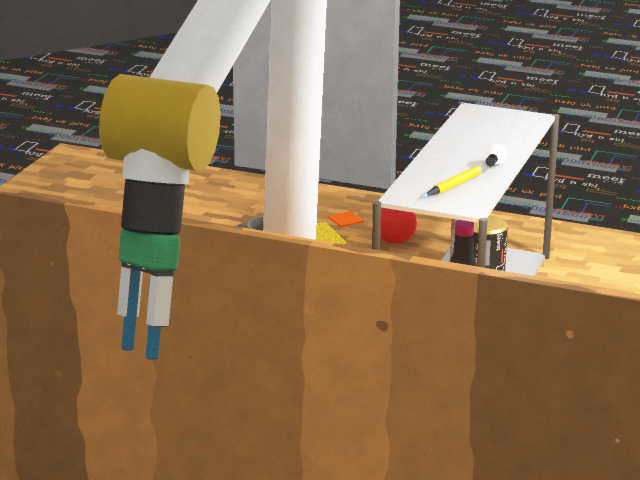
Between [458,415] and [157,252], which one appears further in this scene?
[458,415]

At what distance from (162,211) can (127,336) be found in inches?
6.84

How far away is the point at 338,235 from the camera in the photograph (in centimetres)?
308.5

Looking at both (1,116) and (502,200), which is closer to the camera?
(502,200)

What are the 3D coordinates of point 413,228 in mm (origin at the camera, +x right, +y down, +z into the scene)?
(174, -21, 3104)

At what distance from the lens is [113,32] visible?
20.425ft

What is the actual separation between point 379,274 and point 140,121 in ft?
1.410

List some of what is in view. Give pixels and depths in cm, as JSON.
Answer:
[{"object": "marker", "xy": [454, 181], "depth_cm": 265.7}]

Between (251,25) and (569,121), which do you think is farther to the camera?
(569,121)

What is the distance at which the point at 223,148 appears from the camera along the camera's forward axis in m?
5.305

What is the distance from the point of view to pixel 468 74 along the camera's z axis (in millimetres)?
5945

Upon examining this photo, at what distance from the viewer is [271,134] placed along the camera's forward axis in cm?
247.2

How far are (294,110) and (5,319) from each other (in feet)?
1.747

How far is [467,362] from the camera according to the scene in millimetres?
2236

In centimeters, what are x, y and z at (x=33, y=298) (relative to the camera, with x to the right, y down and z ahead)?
(-42.1, 8.6, 245.8)

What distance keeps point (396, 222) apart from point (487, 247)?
23.2 cm

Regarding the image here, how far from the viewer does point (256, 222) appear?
3.017m

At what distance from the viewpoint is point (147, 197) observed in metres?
1.994
